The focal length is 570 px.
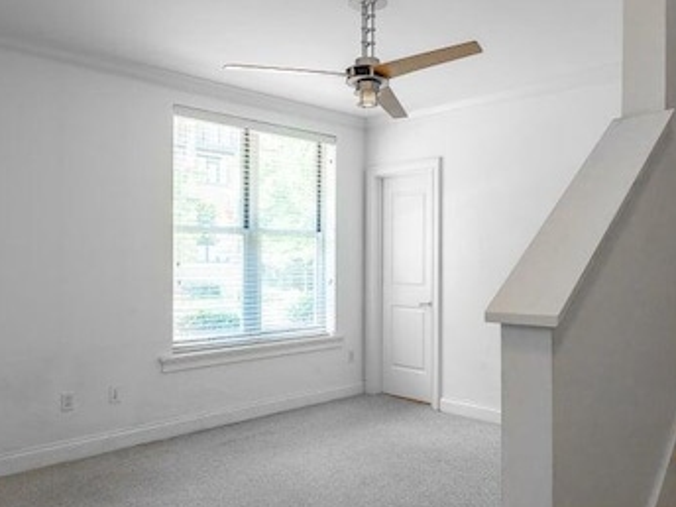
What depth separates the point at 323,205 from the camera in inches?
208

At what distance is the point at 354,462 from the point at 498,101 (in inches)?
116

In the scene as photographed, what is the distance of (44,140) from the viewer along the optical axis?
376cm

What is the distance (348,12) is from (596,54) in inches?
67.5

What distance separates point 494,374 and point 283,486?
201cm

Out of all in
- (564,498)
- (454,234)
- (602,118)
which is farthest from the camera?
(454,234)

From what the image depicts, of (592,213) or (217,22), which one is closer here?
(592,213)

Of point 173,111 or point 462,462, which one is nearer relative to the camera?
point 462,462

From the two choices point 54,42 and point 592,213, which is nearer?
point 592,213

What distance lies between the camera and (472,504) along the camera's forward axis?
2.89 m

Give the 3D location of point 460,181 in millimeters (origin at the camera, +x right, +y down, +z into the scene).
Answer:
(1053, -604, 4797)

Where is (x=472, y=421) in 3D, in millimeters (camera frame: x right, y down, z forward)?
(1087, 1346, 4499)

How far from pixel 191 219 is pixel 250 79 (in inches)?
45.0

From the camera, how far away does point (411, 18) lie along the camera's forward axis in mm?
3204

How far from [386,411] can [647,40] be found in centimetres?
383

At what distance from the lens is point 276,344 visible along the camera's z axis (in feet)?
15.7

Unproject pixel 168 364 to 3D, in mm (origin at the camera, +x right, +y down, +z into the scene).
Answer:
(-1200, 798, 4212)

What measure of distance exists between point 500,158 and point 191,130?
2.41m

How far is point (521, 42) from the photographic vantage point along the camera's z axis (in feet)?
11.5

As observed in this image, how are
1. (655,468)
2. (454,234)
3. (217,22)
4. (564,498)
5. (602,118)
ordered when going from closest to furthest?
(564,498) < (655,468) < (217,22) < (602,118) < (454,234)

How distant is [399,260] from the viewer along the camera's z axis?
5.28 meters

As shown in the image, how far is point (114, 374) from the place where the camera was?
400 centimetres

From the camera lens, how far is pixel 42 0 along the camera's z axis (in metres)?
3.15
